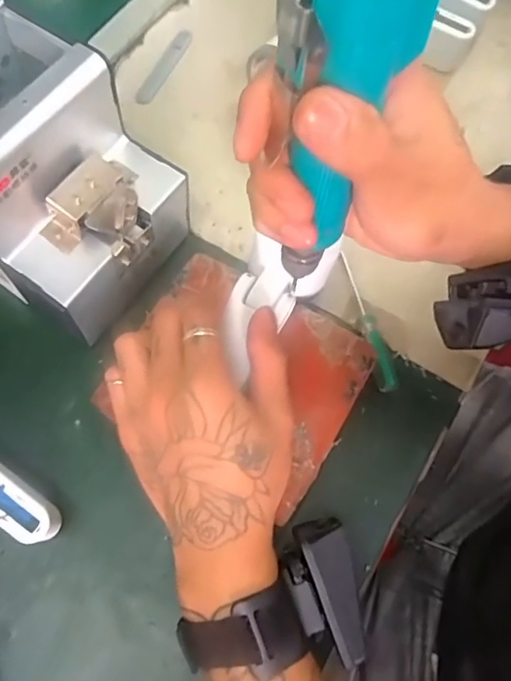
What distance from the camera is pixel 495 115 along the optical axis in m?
0.47

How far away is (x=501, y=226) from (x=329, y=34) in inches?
5.26

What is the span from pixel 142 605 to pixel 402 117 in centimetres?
30.6

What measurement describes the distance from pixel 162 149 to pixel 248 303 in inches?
7.53

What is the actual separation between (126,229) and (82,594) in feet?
0.76

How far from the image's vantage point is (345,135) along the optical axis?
0.18 metres

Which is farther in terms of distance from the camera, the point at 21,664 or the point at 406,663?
the point at 406,663

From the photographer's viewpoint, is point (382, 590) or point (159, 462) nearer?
point (159, 462)

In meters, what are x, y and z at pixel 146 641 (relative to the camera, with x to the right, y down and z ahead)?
(-0.068, 0.184, 0.321)

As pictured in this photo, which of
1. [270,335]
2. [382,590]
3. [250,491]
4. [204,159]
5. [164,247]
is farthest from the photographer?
[382,590]

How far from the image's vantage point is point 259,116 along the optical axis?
207 millimetres

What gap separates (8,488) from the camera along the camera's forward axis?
1.002ft

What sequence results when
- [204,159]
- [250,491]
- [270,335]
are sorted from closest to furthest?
[250,491], [270,335], [204,159]

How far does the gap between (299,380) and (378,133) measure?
182 millimetres

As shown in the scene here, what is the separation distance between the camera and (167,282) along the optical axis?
0.41m

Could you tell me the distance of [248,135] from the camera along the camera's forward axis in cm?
20.8

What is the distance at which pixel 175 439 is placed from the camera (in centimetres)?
27.6

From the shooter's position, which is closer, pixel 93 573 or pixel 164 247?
pixel 93 573

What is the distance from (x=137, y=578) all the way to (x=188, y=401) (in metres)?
0.14

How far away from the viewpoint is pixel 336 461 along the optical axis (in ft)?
1.22

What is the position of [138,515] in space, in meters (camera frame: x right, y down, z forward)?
(-0.080, 0.117, 0.350)

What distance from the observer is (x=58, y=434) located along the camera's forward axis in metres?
0.36

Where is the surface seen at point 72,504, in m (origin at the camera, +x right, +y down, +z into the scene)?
(-0.123, 0.110, 0.342)
